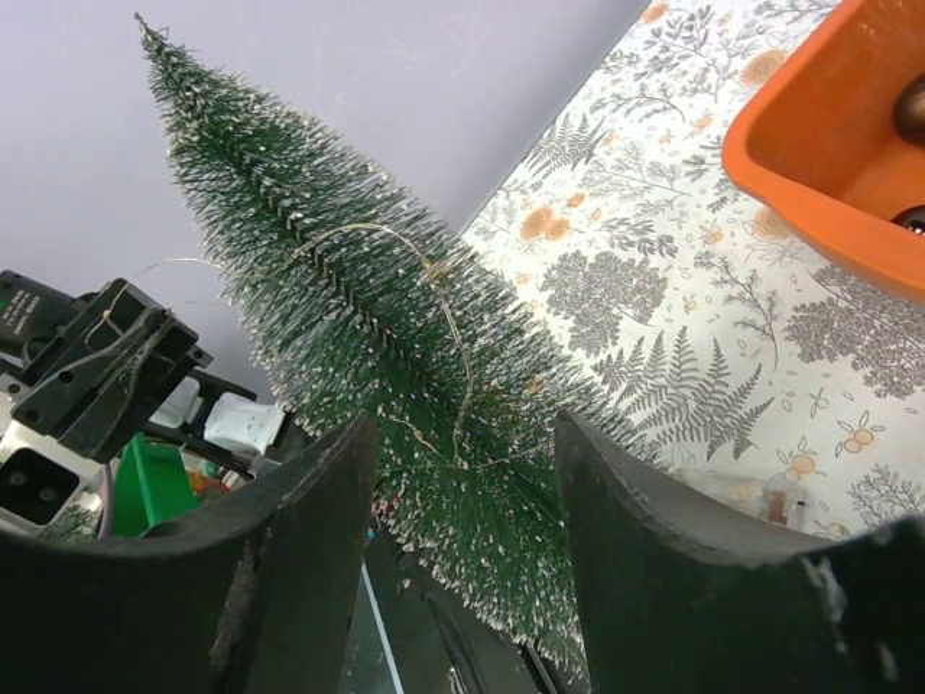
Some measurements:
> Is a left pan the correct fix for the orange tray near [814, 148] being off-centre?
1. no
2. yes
1
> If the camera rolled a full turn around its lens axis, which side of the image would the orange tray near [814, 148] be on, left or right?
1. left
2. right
2
